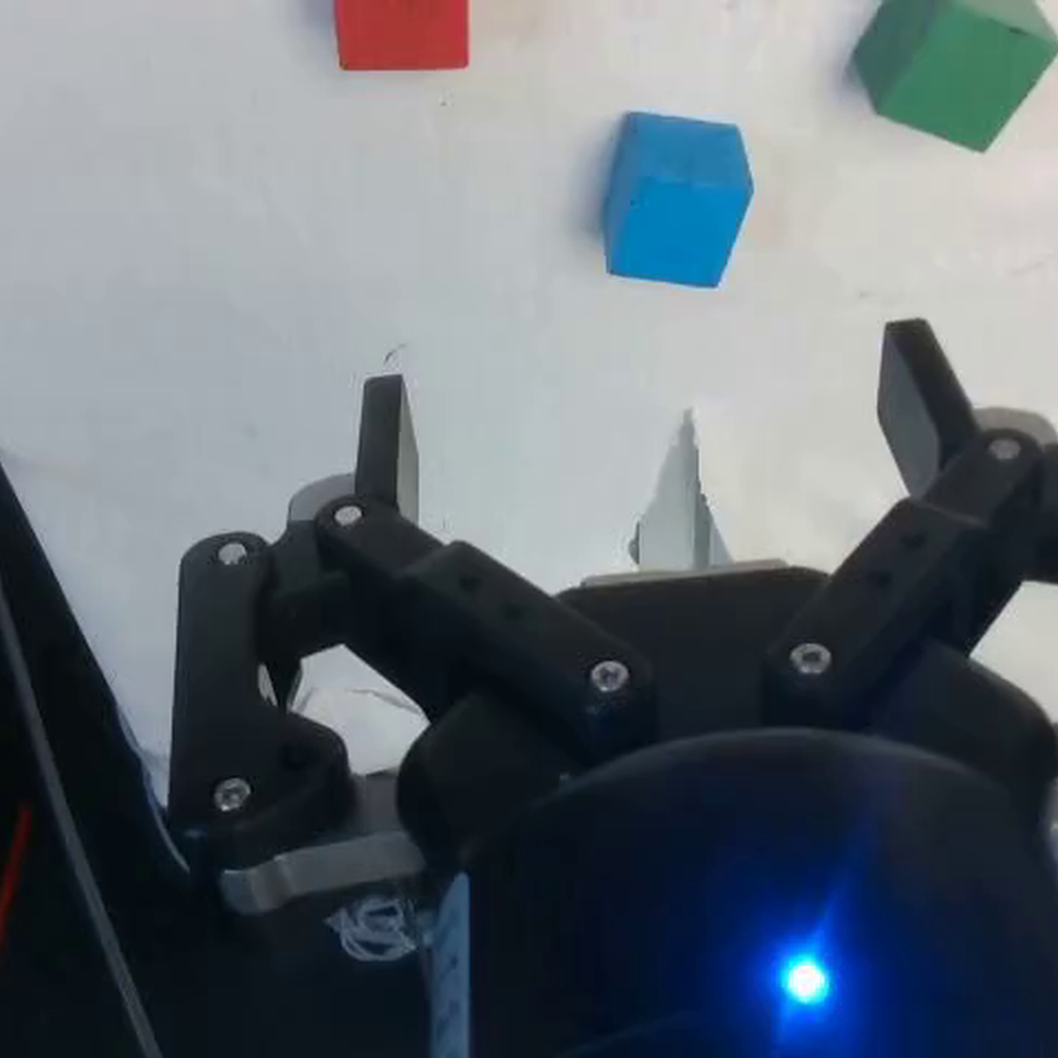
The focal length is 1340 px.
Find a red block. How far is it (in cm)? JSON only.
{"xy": [400, 34], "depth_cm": 49.6}
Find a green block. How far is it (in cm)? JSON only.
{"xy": [957, 69], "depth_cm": 50.0}
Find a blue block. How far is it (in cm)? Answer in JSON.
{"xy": [675, 197], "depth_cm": 54.1}
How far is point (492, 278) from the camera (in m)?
0.634
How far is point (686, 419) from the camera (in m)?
0.696
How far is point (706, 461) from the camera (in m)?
0.706
